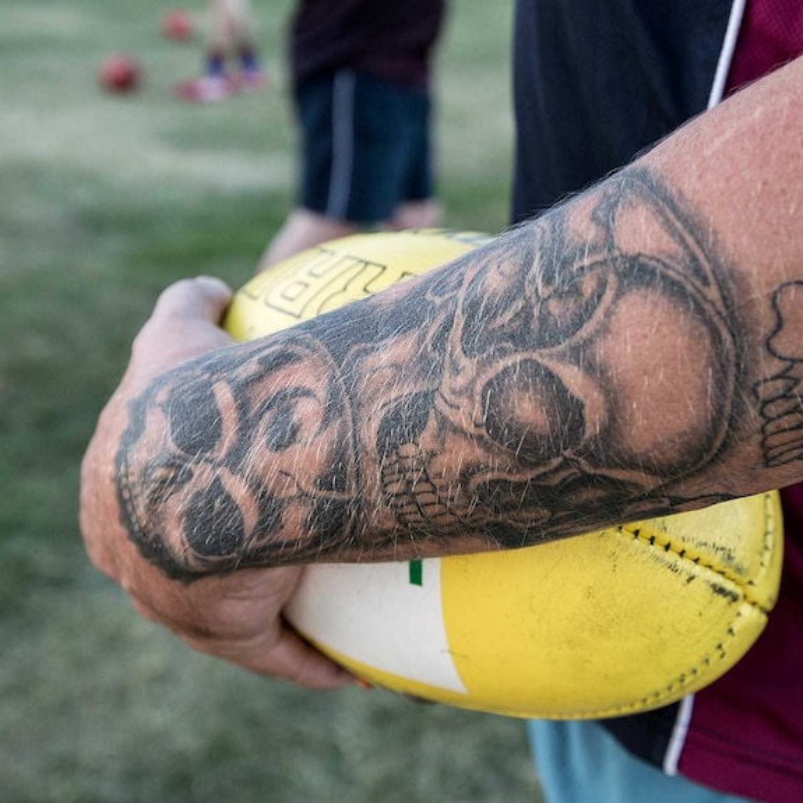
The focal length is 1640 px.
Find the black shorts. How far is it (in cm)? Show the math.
Pixel: (362, 147)
Opposite edges: (349, 70), (376, 222)
Span in pixels = √((376 - 349)² + (222 - 70)²) = 154 px
True span ≈ 34.5 cm
Depth = focal length · true span / span in pixels = 1640 · 34.5 / 154 = 367.4 cm
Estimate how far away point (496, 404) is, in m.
1.094
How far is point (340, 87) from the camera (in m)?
3.601
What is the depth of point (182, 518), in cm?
120.8
